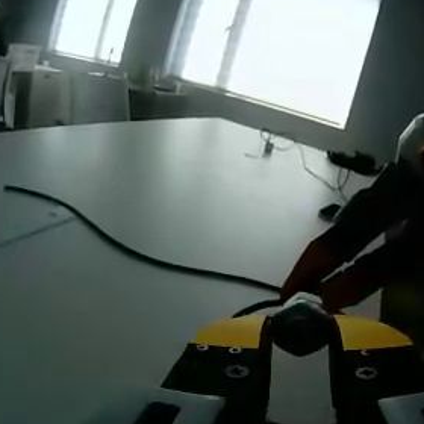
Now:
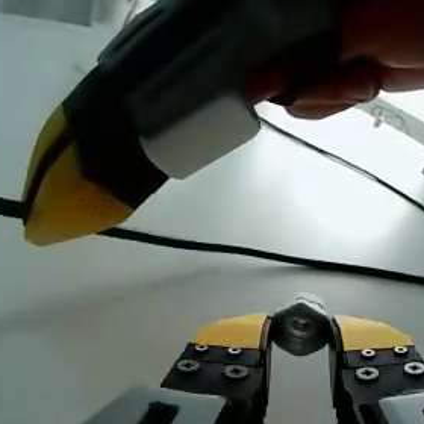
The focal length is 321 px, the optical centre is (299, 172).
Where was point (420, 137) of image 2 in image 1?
[318, 143]
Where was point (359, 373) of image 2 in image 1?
on the gripper
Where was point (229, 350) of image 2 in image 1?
on the gripper
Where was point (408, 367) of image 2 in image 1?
on the gripper
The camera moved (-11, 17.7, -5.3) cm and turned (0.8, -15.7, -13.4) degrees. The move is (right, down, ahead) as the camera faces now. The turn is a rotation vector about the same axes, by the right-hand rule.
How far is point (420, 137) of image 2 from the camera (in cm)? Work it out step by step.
In image 1: (318, 143)
Lens distortion: too large to triangulate
Depth by eye ≈ 248.2 cm
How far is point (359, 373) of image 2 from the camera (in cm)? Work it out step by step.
In image 1: it moves with the camera, so can't triangulate
Depth by eye ≈ 7.0 cm
